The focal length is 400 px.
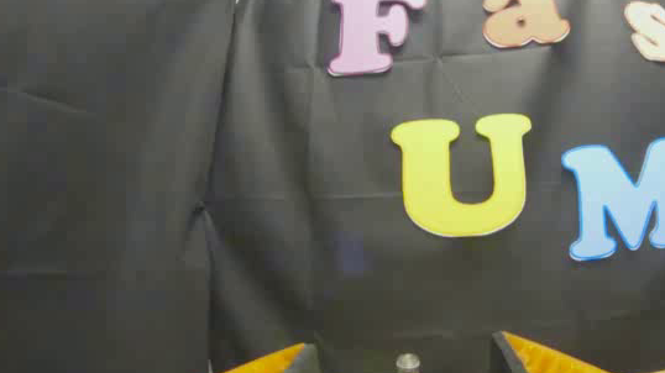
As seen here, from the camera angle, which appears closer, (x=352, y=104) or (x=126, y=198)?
(x=126, y=198)

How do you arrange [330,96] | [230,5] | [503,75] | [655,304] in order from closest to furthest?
[655,304], [503,75], [330,96], [230,5]

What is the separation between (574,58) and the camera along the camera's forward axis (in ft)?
2.93

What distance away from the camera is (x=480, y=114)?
0.94m

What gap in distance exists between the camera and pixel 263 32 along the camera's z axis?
119.6 centimetres

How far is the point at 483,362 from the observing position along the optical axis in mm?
819

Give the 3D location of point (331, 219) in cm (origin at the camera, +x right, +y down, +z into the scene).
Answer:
(-0.3, 9.5, 99.7)

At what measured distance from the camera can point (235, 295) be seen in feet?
3.39

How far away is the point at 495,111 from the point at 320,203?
1.722 feet

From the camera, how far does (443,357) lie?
853mm

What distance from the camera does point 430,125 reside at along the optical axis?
3.174 ft

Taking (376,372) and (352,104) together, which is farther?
(352,104)

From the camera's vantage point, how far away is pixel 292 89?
1.11 m

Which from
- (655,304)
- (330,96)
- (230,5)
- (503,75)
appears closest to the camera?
(655,304)

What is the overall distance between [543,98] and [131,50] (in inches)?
43.34

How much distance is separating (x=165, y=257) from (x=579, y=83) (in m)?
1.21

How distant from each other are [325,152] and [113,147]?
549 mm

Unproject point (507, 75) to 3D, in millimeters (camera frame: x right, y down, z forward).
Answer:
(465, -335, 944)

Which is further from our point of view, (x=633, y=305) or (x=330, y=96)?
(x=330, y=96)

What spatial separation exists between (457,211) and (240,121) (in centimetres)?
66.6

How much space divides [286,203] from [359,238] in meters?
0.22

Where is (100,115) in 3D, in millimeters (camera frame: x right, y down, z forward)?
(-560, -168, 810)

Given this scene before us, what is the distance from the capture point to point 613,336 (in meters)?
0.72
